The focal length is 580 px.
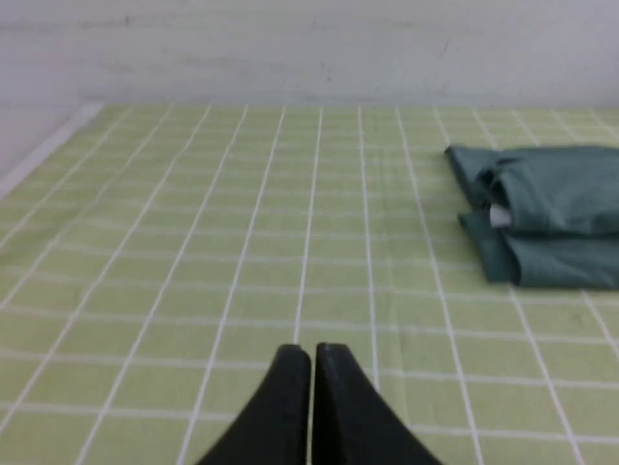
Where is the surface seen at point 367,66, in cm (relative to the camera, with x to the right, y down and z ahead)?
(7.5, -21.2, 74.9)

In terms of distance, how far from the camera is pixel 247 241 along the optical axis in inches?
18.11

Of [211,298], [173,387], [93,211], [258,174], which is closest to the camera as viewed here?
[173,387]

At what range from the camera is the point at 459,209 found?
50.8 cm

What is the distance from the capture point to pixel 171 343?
35.3cm

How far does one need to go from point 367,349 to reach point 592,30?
569mm

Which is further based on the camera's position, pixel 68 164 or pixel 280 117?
pixel 280 117

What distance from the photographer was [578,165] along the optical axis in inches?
19.63

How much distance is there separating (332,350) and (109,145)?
0.58m

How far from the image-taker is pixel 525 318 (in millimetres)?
379

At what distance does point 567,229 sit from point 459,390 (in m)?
0.17

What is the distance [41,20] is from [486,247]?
62.2 centimetres

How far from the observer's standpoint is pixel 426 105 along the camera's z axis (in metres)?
0.76

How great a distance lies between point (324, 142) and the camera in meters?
0.65

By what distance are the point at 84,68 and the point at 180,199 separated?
355 millimetres

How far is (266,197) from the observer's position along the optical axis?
1.735ft

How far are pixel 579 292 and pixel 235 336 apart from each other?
23.7cm

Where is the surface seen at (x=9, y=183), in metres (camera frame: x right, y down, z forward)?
(-0.287, -0.047, 0.556)

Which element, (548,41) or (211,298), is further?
(548,41)

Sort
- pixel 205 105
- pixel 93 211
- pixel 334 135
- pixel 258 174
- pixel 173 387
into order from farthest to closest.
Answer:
1. pixel 205 105
2. pixel 334 135
3. pixel 258 174
4. pixel 93 211
5. pixel 173 387

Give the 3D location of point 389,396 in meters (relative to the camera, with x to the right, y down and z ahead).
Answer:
(0.044, 0.089, 0.318)

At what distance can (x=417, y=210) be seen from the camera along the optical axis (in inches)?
20.00

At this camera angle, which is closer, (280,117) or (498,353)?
(498,353)
